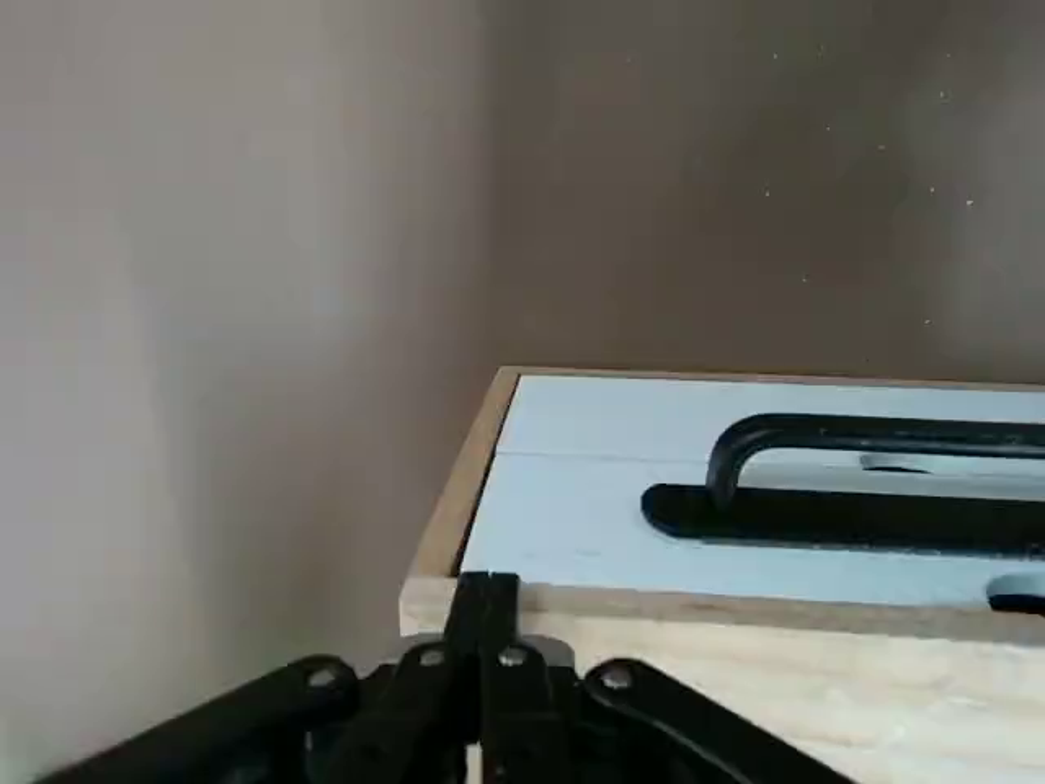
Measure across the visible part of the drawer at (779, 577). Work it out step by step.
Physical span ≈ 16.1 cm
Opposite edges: (413, 566), (986, 584)
Span in pixels = sqrt((986 - 413)^2 + (584 - 566)^2) = 573 px
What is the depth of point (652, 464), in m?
0.233
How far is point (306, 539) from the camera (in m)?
0.407
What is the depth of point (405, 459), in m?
0.380
